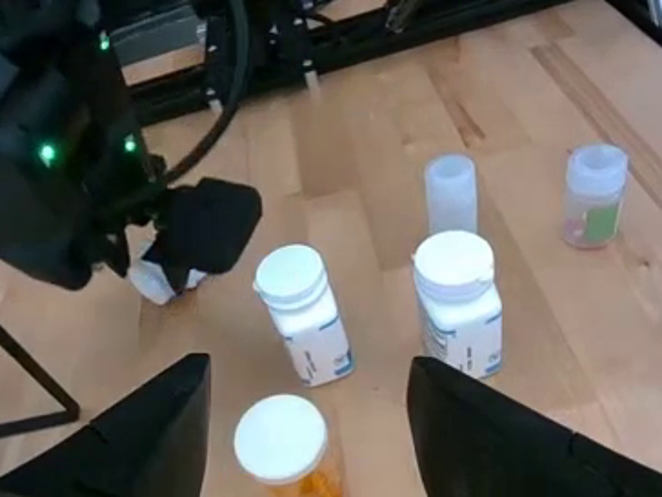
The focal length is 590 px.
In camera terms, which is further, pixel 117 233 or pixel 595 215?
pixel 595 215

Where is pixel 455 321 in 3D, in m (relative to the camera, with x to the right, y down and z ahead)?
(0.064, 0.039, 0.318)

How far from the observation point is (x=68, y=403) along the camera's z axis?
0.381 m

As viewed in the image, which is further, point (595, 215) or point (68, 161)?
point (595, 215)

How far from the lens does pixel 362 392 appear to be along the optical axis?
1.201 ft

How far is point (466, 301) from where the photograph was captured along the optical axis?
31.3 centimetres

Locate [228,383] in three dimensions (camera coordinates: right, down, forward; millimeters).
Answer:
(-70, 91, 390)

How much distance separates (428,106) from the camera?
576mm

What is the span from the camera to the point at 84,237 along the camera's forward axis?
300 millimetres

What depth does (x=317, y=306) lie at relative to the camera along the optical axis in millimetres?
332

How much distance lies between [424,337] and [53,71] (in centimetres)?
25.0

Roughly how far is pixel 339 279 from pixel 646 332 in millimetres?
194

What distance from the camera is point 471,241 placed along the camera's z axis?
321 mm

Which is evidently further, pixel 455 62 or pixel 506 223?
pixel 455 62

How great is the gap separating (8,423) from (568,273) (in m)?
0.404

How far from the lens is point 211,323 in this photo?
1.423ft

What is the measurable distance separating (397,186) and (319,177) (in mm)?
73

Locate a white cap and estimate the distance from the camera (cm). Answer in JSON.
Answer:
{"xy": [288, 459], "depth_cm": 27.2}
